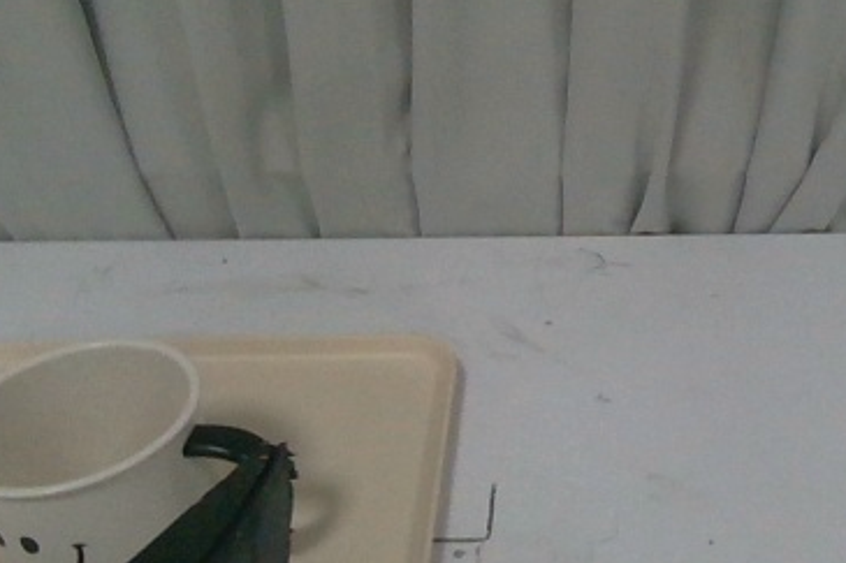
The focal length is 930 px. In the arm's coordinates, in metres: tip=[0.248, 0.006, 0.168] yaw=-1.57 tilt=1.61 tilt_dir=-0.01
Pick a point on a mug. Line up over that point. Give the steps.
Mug: pixel (63, 450)
Going straight down, the gripper lands: below the picture
Offset right in the picture ≈ -0.230 m
Offset up in the picture ≈ 0.238 m
Picture right, in the arm's axes = (cos(yaw), sin(yaw)) = (cos(-1.57), sin(-1.57)) = (0.001, -1.000)
Picture up, in the arm's axes = (-sin(yaw), cos(yaw)) = (1.000, 0.001)
Move = offset right × picture right + offset up × picture up = -0.230 × (0.001, -1.000) + 0.238 × (1.000, 0.001) = (0.238, 0.230) m
Target = tip + move = (0.248, 0.006) + (0.238, 0.230) = (0.486, 0.236) m
Distance to move = √(0.238² + 0.230²) = 0.331 m
Lined up already (within 0.02 m)? 0.331 ≥ 0.02, so no
